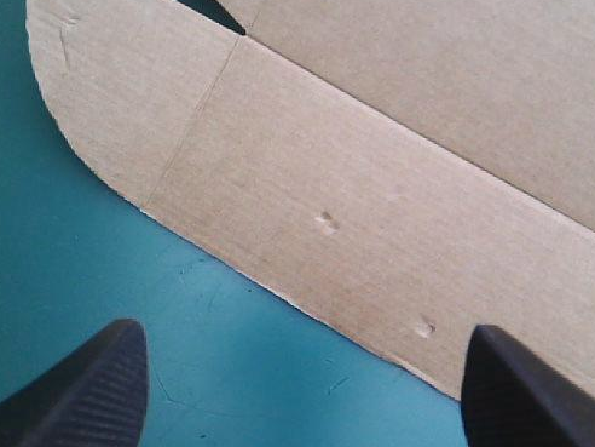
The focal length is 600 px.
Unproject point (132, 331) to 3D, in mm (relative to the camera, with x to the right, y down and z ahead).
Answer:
(-31, 20, 113)

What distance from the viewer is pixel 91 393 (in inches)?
3.69

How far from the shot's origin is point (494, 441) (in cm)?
10.7

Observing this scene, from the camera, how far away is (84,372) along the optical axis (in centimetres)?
9.6

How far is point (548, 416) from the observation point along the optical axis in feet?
0.288

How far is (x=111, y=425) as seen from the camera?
0.103 meters

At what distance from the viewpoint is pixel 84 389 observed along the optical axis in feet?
0.300

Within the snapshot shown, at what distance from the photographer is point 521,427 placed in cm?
9.6

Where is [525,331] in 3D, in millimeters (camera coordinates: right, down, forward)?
(92, 44, 244)

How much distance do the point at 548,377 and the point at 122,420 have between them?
0.073 metres

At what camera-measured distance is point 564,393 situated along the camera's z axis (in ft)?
0.305

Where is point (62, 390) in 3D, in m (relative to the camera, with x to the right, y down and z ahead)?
(-0.035, 0.025, 0.090)

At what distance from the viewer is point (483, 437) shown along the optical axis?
0.368 feet
